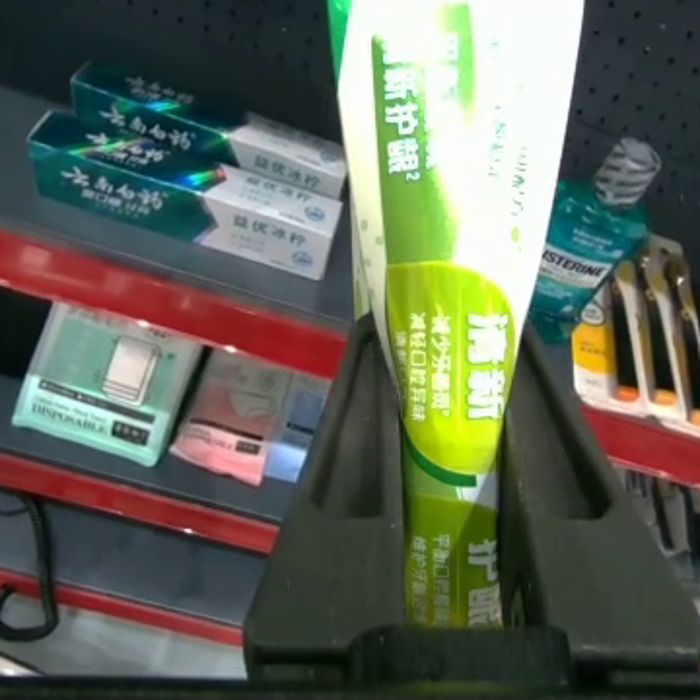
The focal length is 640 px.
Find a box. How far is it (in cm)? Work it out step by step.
Position in the image: (104, 172)
Edges: (30, 146), (330, 243)
Size in the image = √((330 - 30)² + (243 - 146)²) = 315 px
Actual size ≈ 21.2 cm
Distance from the camera = focal length × actual size / size in the image = 640 × 21.2 / 315 = 43.1 cm
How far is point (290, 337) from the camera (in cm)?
46.8
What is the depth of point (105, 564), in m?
1.121
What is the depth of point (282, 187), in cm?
46.8
